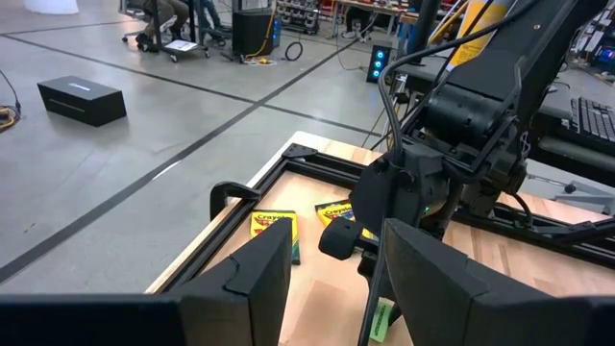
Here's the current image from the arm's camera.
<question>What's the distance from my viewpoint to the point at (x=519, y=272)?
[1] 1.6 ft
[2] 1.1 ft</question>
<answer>1</answer>
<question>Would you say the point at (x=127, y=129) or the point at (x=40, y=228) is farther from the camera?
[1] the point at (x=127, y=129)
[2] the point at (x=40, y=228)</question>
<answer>1</answer>
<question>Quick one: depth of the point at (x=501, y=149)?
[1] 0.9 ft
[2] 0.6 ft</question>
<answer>1</answer>
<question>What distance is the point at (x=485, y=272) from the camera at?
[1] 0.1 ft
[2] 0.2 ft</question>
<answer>2</answer>
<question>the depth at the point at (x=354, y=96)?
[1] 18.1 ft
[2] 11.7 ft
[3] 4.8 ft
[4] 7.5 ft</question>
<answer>2</answer>
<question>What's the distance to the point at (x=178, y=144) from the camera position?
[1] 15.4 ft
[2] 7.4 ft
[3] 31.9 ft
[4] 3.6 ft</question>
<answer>2</answer>
